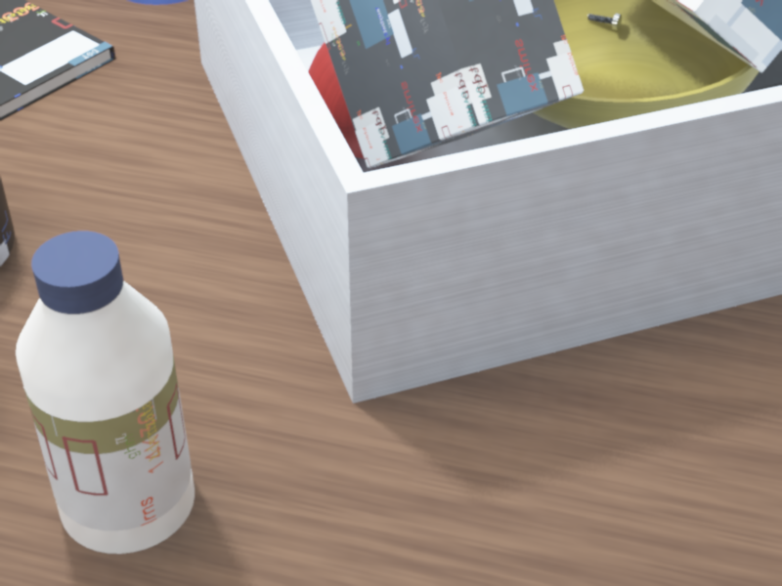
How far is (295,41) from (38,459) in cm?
33.9

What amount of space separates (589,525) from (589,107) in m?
0.229

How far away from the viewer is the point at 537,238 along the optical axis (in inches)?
21.73

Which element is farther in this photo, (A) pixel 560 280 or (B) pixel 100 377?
(A) pixel 560 280

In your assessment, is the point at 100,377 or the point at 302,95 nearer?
the point at 100,377

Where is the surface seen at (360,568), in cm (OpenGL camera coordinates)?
(-1.2, -11.0, -51.5)

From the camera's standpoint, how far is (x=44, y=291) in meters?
0.446

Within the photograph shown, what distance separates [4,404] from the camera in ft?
1.903

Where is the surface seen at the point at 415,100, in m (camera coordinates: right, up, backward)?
(0.011, 0.089, -0.594)

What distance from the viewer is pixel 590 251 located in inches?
22.39

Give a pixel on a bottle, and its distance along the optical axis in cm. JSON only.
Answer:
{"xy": [105, 398], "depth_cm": 46.0}

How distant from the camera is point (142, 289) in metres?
0.637

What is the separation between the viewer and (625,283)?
590 mm

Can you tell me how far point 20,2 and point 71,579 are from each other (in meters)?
0.447

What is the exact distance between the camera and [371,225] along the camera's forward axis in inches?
20.29

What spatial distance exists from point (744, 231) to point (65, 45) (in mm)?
427

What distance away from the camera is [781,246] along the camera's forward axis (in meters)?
0.611

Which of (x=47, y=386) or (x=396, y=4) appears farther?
(x=396, y=4)
